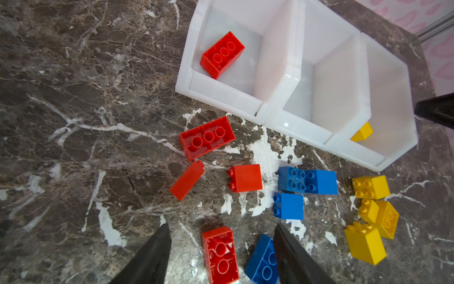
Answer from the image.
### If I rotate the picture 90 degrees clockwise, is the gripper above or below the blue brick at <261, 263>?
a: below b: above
b

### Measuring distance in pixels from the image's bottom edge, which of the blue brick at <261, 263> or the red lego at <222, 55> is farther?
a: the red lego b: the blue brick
a

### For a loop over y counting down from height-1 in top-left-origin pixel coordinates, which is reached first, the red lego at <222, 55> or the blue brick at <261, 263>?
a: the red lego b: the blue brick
b

